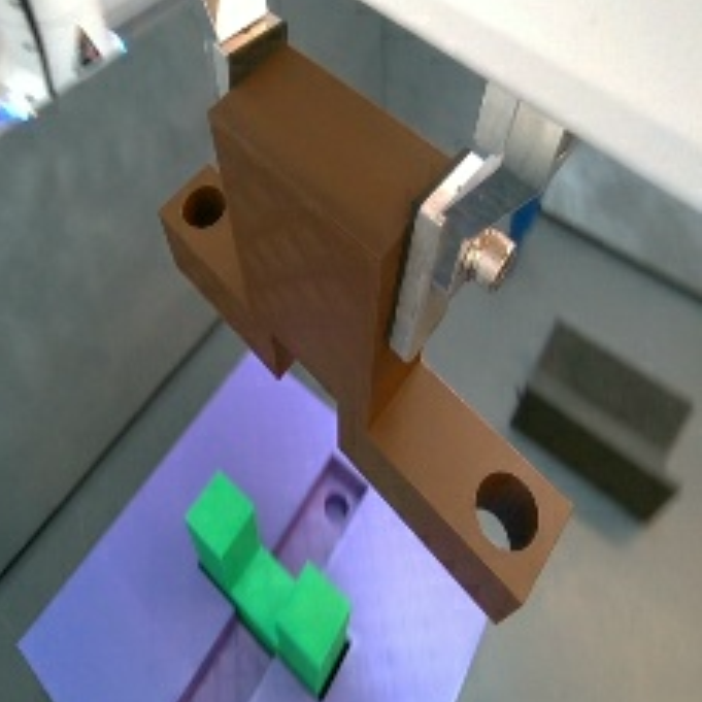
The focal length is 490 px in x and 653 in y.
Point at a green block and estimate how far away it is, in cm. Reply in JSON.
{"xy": [313, 626], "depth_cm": 25.7}
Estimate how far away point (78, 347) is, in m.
0.412
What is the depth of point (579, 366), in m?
0.443
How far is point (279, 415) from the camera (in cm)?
38.4
